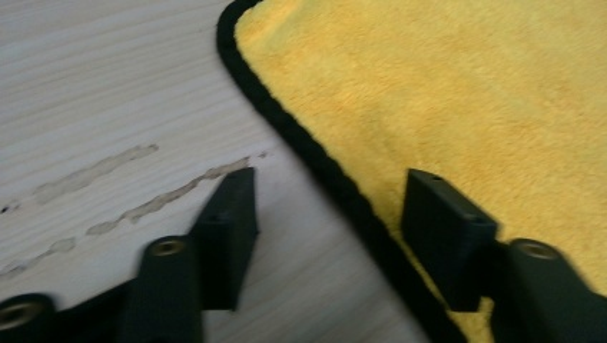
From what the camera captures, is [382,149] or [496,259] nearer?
[496,259]

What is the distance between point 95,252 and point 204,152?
51 millimetres

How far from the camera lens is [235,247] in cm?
7.1

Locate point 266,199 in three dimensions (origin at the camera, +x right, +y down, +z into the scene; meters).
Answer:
(-0.014, 0.010, 0.115)

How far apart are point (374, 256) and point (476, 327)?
35 millimetres

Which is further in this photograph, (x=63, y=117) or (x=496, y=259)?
(x=63, y=117)

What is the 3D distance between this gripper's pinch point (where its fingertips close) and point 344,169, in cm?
1.3

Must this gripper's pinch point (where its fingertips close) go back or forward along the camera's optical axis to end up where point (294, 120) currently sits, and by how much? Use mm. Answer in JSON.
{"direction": "forward", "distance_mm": 18}

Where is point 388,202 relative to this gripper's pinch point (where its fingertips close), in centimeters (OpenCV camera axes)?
(2.2, 0.4, 0.2)

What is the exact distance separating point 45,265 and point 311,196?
0.304 feet

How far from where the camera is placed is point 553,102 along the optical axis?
0.455 ft

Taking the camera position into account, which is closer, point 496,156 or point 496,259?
point 496,259

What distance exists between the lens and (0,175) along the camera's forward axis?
0.118 meters

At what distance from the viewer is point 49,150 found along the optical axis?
0.404 ft

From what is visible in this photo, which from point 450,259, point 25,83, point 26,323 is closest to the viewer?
point 26,323

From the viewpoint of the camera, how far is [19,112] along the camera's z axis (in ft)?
0.432

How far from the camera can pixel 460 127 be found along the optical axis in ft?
0.432

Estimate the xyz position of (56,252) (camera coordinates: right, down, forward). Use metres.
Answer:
(-0.084, 0.027, 0.105)

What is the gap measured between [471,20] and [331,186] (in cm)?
12.7

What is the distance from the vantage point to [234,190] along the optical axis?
8.0 cm

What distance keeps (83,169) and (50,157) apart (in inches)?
0.60

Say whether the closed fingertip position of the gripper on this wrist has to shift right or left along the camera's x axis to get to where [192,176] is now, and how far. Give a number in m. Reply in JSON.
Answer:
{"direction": "left", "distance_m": 0.052}

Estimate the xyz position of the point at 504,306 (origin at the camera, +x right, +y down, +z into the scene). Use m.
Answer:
(0.041, 0.028, 0.064)

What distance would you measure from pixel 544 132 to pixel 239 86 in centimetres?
13.4

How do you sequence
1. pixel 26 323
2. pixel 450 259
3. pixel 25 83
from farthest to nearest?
pixel 25 83
pixel 450 259
pixel 26 323

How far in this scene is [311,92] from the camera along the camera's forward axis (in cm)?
14.0

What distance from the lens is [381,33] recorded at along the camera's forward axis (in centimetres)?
15.9
